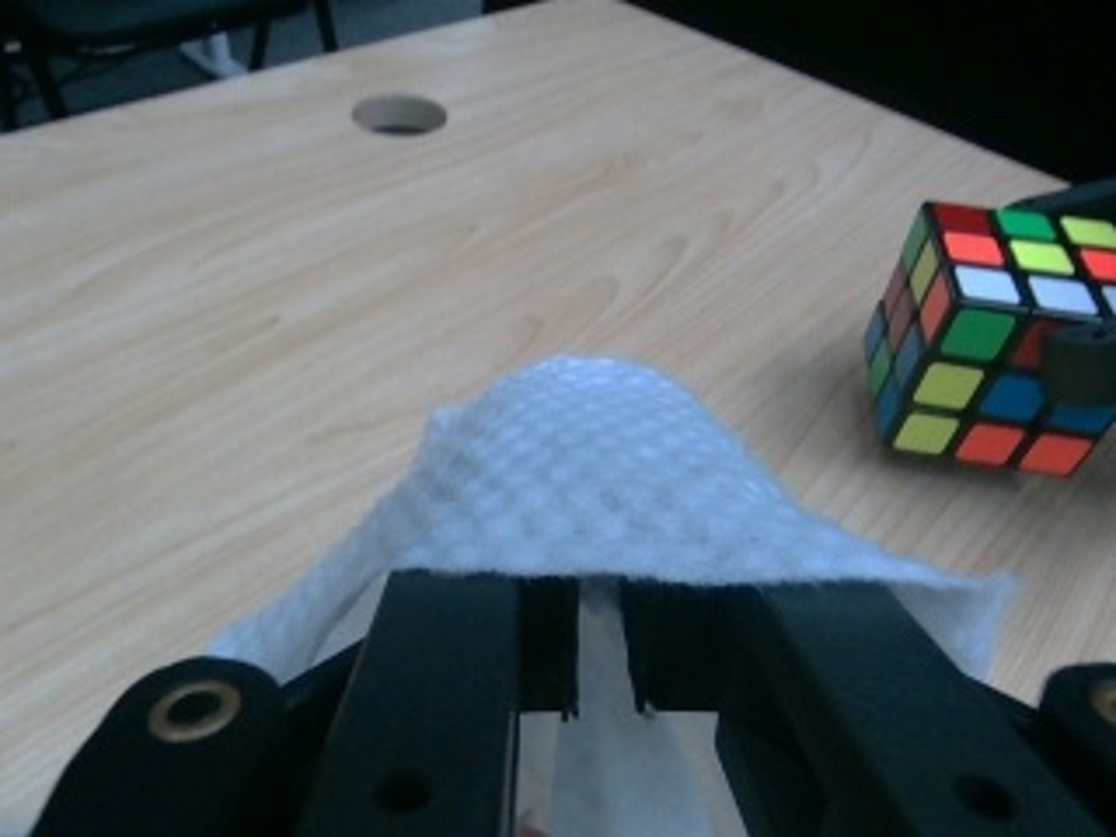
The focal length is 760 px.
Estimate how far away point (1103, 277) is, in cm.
20.4
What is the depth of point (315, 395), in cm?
24.9
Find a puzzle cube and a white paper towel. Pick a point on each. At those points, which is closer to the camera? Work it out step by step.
Puzzle cube: pixel (1006, 273), depth ≈ 20.3 cm
White paper towel: pixel (580, 479), depth ≈ 8.4 cm
Compare the depths: 8.4 < 20.3
Closer: white paper towel
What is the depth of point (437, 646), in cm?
6.1
